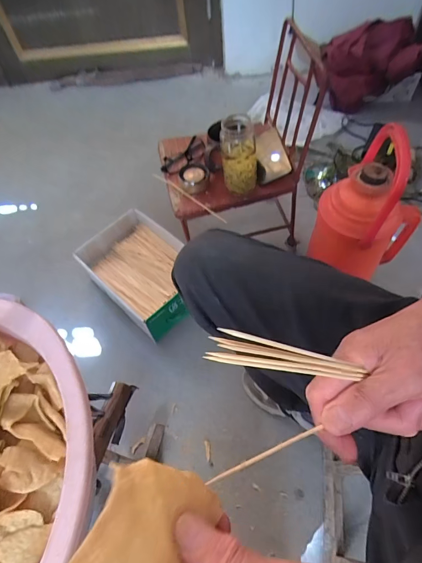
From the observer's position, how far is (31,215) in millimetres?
1054

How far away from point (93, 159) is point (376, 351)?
1.129 meters

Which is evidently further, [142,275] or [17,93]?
[17,93]

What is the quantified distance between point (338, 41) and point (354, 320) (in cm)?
132.8

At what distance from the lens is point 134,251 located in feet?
2.896

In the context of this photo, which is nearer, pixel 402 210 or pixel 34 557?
pixel 34 557

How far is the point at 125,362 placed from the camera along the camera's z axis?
802 mm

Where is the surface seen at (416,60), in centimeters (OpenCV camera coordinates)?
(74.5, -80.1, 123.6)

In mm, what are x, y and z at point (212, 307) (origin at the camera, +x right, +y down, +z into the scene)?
(2, 32, 428)

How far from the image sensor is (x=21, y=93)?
1.302 m

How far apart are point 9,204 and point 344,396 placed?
1.098 meters

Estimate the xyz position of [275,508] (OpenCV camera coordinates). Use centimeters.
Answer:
(11.8, 41.4, 64.7)

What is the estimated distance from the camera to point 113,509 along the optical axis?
0.162m

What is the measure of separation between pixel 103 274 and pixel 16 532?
24.51 inches

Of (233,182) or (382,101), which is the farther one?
(382,101)

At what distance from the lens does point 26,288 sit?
0.916 m

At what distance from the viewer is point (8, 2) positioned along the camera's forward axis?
110.7 centimetres

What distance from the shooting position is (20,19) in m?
1.160

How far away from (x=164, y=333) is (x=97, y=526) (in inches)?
25.71

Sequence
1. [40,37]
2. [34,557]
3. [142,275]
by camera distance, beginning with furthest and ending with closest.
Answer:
1. [40,37]
2. [142,275]
3. [34,557]

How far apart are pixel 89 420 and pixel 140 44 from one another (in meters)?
1.279

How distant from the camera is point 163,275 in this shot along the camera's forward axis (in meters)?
0.848

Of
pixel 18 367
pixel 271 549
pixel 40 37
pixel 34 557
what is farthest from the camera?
pixel 40 37
